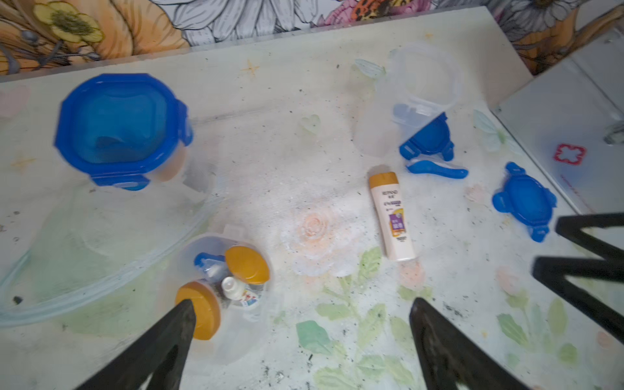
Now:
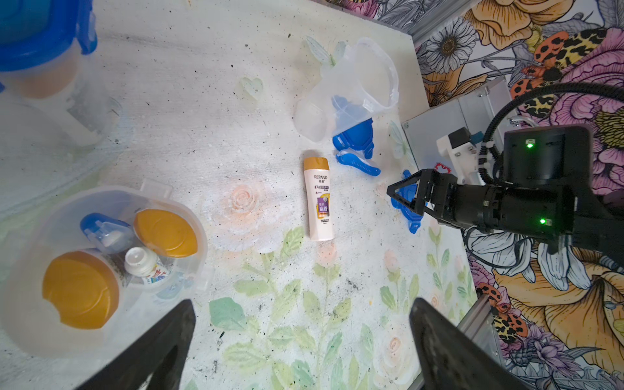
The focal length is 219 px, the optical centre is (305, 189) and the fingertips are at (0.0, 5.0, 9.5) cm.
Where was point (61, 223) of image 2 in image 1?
[182, 261]
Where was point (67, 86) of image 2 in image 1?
[181, 167]
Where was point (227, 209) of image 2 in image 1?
[301, 237]
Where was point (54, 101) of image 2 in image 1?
[175, 179]
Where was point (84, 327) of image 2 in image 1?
[200, 338]
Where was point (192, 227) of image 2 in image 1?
[264, 258]
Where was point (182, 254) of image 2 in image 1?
[259, 281]
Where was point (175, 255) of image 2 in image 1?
[254, 282]
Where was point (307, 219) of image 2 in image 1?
[382, 239]
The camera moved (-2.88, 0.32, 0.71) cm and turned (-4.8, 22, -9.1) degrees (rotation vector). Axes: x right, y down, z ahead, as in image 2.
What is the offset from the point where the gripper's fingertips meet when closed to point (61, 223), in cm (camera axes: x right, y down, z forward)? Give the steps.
Same point in image 1: (182, 261)
Lens distortion: small
With the camera's turn undone = (182, 261) rotated by (4.8, -22, 9.1) degrees = (23, 229)
Parallax in x = 23 - 61 = -38 px
Pixels from centre = 23 - 305 = -282 px
Depth = (focal length · move right - pixels from centre · move ahead) / parallax = (219 · (-2.88) - (-282) · 0.71) / (-38) = (-630.72 - (-200.22)) / (-38) = -430.5 / (-38) = 11.3 cm
Right of the camera = (x - centre x) · depth / focal length = (61 - 305) · 11.3 / 219 = -12.6 cm
Down from the camera = (y - centre y) · depth / focal length = (223 - 189) · 11.3 / 219 = 1.8 cm
Offset = (right, down, depth) - fingertips = (-12.6, 1.8, 11.3) - (0.0, 5.0, 9.5) = (-12.6, -3.2, 1.8) cm
If I closed now, would that point be between the fingertips? no
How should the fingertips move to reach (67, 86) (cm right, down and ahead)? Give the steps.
Same point in image 1: (181, 167)
Lens distortion: small
With the camera's turn undone = (181, 167) rotated by (4.8, -22, 9.1) degrees = (35, 99)
Parallax in x = 35 - 67 = -32 px
Pixels from centre = 35 - 305 = -270 px
Depth = (focal length · move right - pixels from centre · move ahead) / parallax = (219 · (-2.88) - (-270) · 0.71) / (-32) = (-630.72 - (-191.7)) / (-32) = -439.02 / (-32) = 13.7 cm
Right of the camera ≈ -15.0 cm
Down from the camera ≈ -6.0 cm
Offset = (right, down, depth) - fingertips = (-15.0, -6.0, 13.7) - (0.0, 5.0, 9.5) = (-15.0, -11.0, 4.2) cm
If I closed now, would that point be between the fingertips? no
